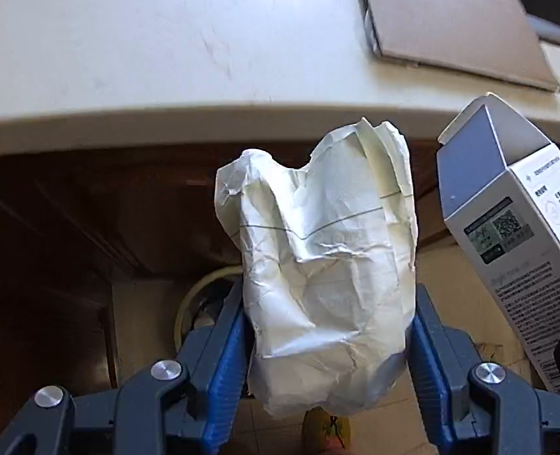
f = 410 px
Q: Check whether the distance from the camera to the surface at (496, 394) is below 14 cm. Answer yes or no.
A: Yes
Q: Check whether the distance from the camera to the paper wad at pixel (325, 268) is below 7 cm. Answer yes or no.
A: No
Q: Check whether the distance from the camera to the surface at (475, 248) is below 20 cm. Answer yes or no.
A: Yes
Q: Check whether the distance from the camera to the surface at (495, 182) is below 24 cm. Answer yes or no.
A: Yes
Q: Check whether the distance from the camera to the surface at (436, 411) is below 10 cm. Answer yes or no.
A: Yes
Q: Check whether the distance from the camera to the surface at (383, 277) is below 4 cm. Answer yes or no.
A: No
